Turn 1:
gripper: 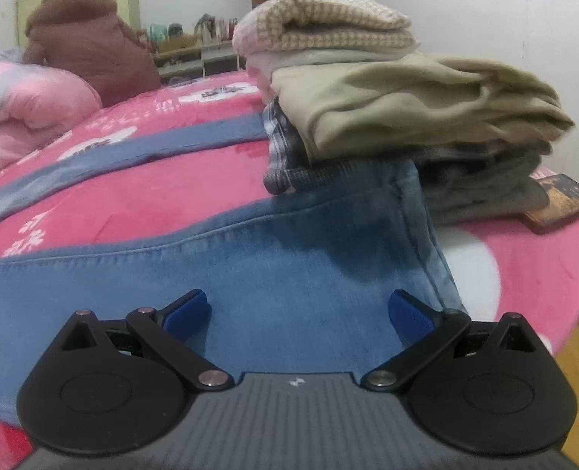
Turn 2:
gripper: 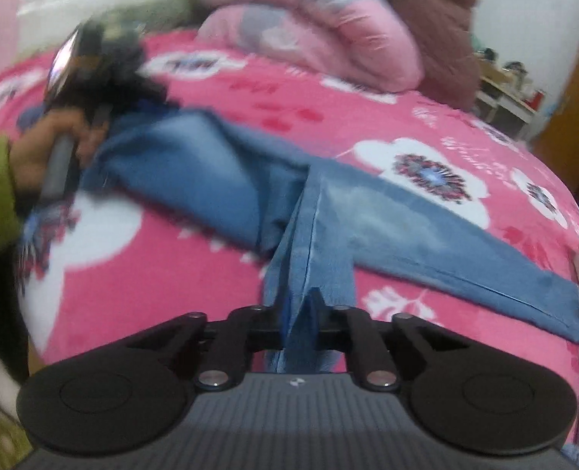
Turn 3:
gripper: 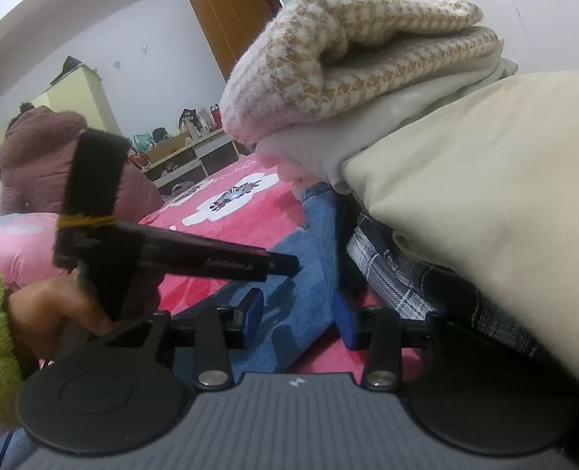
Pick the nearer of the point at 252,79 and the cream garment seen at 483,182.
the cream garment seen at 483,182
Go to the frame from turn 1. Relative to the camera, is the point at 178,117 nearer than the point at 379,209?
no
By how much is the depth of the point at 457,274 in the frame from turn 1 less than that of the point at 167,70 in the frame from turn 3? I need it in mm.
1810 mm
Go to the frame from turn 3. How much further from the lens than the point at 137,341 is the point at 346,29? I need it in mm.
~65 mm
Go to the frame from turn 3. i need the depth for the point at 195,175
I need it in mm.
~1985 mm
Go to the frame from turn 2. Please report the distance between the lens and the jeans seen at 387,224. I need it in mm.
~278 mm
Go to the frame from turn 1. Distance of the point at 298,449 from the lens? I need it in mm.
~39 mm
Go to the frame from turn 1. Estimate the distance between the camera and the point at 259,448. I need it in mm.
~39 mm
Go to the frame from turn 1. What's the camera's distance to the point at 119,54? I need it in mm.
~850 mm
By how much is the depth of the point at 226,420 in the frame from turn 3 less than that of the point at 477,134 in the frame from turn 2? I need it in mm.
648 mm
